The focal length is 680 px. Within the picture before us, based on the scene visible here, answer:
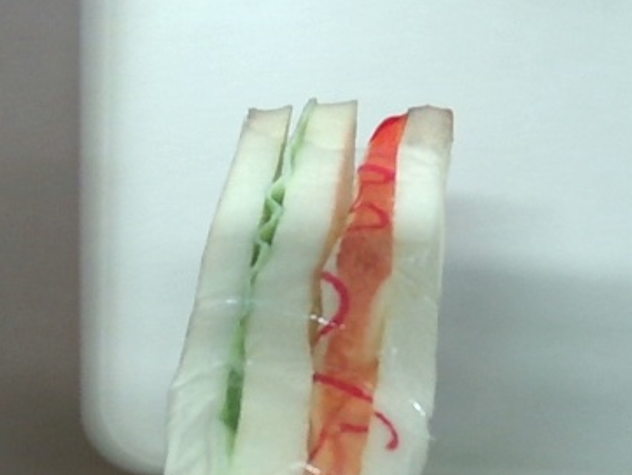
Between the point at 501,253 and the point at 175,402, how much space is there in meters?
0.236

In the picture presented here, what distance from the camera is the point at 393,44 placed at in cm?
31.2

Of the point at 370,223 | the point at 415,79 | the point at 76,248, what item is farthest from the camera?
the point at 76,248

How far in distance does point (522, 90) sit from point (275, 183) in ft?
0.671

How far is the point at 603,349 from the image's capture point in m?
0.330

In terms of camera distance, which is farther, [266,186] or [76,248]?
[76,248]

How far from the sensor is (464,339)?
1.090ft

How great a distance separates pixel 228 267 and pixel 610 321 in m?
0.258

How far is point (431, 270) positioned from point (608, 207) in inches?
8.88

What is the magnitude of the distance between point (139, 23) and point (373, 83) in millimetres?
109

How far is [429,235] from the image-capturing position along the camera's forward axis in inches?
5.20

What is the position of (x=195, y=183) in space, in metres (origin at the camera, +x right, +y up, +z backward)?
(-0.056, 0.025, -0.325)

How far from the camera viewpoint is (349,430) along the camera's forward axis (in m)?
0.111

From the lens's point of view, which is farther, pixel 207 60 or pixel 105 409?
pixel 105 409

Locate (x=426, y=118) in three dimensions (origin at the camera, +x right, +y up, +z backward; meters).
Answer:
(0.025, 0.026, -0.153)

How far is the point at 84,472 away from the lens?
0.353 metres

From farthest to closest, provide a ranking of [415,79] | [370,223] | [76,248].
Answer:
1. [76,248]
2. [415,79]
3. [370,223]

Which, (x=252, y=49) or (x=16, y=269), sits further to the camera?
(x=16, y=269)

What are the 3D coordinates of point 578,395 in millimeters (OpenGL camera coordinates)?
(134, -80, -335)

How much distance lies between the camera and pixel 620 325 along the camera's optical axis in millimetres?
328

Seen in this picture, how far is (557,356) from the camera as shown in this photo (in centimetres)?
33.2

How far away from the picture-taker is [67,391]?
1.136 feet

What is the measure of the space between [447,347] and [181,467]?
0.239m
